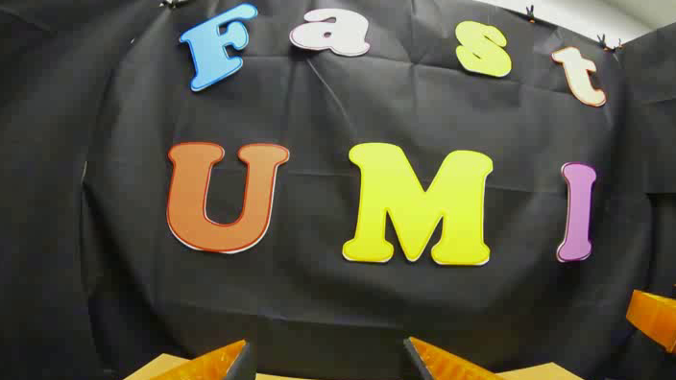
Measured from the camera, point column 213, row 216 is 674 mm away.
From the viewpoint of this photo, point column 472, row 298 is 603 mm away.
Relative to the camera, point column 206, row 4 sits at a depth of 857 mm.
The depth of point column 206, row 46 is 814 mm.
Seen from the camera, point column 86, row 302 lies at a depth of 569 mm.
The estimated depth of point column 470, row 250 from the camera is 635 mm.
